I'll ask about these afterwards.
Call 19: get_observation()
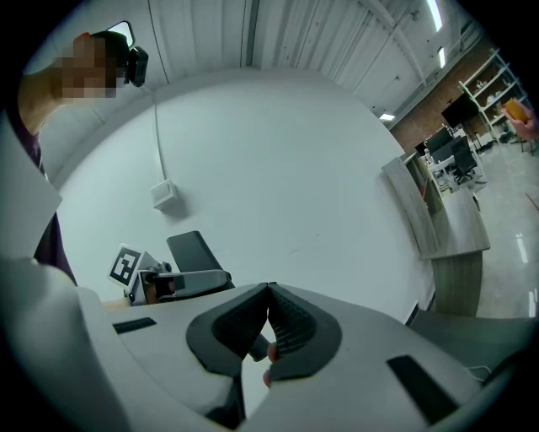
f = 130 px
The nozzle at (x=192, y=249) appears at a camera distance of 21 cm.
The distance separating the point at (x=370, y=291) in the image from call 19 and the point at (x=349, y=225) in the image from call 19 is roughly 32 cm.
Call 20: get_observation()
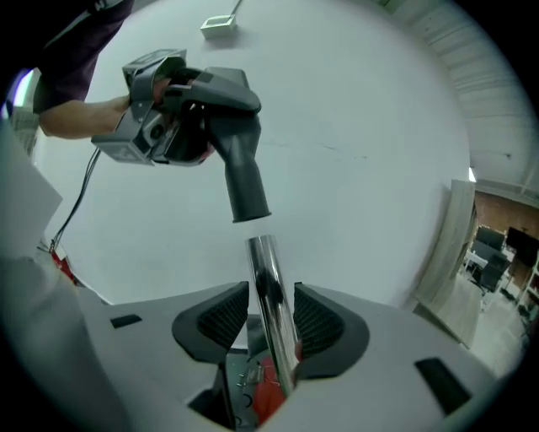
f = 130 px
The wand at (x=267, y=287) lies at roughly 10 cm from the camera.
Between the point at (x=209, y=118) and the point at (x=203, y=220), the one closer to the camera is the point at (x=209, y=118).
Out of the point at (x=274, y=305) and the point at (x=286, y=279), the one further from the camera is the point at (x=286, y=279).
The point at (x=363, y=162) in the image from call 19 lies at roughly 64 cm from the camera.
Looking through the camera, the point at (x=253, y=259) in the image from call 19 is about 41 cm away.
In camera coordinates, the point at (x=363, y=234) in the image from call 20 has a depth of 29 cm.
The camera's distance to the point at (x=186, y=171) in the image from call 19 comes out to 44 cm.
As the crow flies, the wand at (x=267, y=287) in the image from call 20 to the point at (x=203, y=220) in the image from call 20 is 21 cm.
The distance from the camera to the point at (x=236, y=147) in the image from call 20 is 10 cm.
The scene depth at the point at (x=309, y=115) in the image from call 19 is 68 cm.
